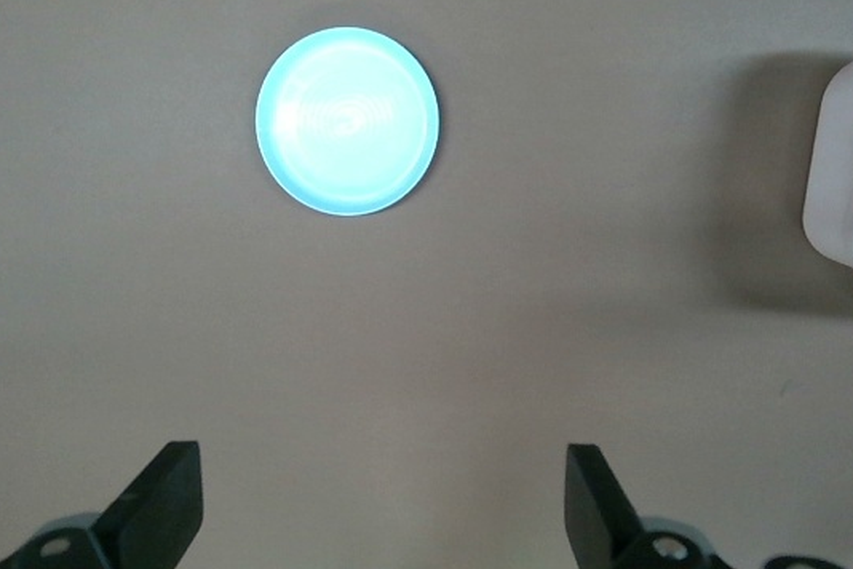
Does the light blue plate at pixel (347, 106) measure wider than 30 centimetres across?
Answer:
Nope.
